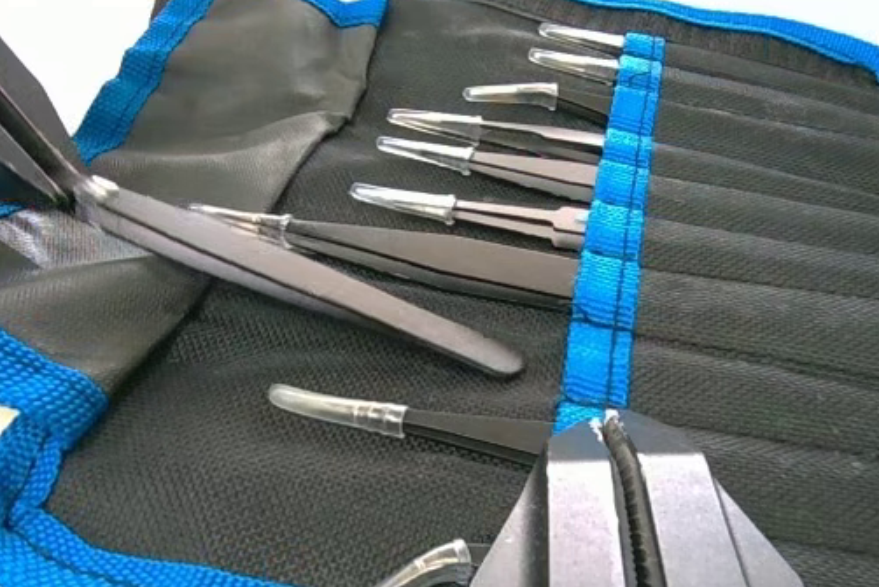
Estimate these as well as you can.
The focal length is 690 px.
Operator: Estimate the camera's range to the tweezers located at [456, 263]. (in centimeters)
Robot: Roughly 15.2 centimeters.
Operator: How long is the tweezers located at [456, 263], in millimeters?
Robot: I'd guess 81 millimeters.
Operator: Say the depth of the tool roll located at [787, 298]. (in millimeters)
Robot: Roughly 153 millimeters from the viewpoint.
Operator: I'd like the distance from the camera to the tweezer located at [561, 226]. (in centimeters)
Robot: Roughly 16.4 centimeters from the viewpoint.
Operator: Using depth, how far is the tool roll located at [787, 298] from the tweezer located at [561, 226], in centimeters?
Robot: About 5.5 centimeters.
